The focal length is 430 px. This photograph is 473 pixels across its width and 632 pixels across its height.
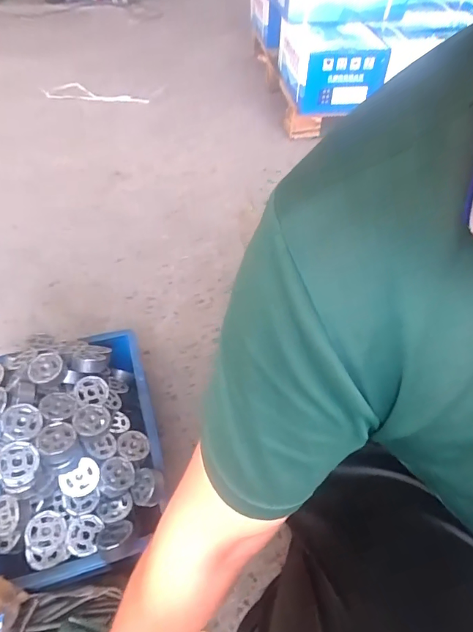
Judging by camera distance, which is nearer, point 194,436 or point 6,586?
point 6,586

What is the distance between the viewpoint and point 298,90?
148.1 centimetres

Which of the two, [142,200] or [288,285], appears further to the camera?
[142,200]

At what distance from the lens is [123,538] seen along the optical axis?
1.904 feet

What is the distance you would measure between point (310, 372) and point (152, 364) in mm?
789

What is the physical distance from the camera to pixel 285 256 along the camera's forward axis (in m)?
0.202

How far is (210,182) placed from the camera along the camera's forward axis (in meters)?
1.487

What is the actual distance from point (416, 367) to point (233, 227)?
3.713 feet

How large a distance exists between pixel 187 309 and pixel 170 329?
0.076 meters

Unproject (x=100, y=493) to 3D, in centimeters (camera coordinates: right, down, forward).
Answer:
(-20.2, 26.4, 63.6)

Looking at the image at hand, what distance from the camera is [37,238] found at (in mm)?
1254

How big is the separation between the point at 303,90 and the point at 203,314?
0.899m

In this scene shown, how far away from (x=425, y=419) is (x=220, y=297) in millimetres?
907

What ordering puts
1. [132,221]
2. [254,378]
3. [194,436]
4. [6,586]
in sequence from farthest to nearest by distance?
[132,221], [194,436], [6,586], [254,378]

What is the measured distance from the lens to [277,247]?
206mm

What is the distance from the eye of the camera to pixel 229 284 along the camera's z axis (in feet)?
3.824

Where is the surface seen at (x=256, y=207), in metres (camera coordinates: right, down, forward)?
(0.062, -0.337, 1.325)

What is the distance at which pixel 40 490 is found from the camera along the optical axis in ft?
1.904

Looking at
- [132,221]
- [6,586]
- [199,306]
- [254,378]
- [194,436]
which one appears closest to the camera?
[254,378]

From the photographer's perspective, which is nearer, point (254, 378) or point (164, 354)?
point (254, 378)

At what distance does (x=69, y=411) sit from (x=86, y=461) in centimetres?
7.7

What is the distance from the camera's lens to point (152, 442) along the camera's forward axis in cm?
70.3

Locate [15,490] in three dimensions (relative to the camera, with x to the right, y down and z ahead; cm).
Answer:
(-28.9, 22.8, 55.8)
